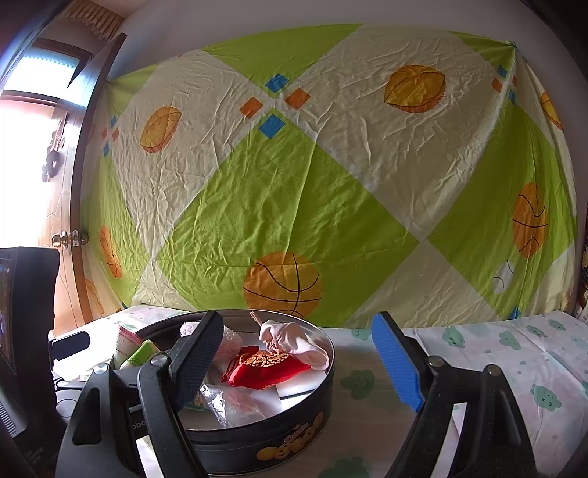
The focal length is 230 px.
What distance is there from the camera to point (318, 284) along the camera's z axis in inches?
15.48

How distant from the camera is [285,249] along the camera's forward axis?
15.03 inches

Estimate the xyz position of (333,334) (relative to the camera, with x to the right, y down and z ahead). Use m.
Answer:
(0.068, 0.149, 0.396)

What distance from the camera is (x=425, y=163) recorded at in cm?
31.6

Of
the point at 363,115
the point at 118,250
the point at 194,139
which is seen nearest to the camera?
the point at 363,115

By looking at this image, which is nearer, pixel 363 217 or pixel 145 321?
pixel 363 217

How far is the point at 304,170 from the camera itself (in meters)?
0.357

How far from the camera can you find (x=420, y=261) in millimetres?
360

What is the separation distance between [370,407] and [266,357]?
134mm

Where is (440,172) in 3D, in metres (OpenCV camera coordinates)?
(0.247, -0.138, 0.314)

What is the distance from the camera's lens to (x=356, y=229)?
35.6 cm

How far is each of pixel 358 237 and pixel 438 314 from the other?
23.3cm

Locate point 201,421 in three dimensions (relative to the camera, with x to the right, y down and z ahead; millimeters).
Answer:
(-98, 173, 170)

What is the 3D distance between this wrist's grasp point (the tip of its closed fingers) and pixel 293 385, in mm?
135

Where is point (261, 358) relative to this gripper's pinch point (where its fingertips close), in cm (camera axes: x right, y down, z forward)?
(-3.9, 7.5, 9.0)

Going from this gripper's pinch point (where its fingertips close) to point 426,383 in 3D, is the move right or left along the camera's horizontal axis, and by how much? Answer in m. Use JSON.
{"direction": "right", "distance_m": 0.046}

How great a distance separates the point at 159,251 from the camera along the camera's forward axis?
449 millimetres

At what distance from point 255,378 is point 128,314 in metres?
0.467

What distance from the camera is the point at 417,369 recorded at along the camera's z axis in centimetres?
6.8

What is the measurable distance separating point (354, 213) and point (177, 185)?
356mm

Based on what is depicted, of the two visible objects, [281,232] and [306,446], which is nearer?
[306,446]

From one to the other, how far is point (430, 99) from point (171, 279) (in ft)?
2.156

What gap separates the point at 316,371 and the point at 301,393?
0.100 feet

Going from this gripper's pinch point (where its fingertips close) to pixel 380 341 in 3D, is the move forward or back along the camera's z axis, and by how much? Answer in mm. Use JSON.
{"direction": "back", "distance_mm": 27}

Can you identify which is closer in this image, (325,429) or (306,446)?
(306,446)

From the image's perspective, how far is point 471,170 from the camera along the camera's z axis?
296 millimetres

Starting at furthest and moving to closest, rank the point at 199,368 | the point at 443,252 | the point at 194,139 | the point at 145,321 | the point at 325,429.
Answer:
the point at 145,321 → the point at 194,139 → the point at 443,252 → the point at 325,429 → the point at 199,368
